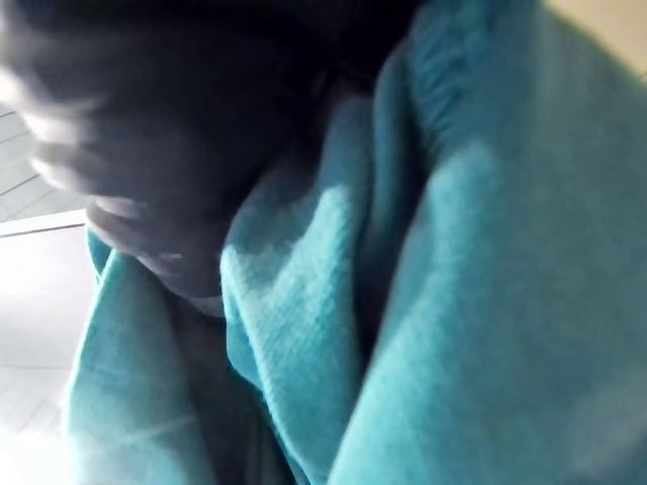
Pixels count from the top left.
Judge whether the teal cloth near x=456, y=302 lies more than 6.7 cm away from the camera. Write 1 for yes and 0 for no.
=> 0
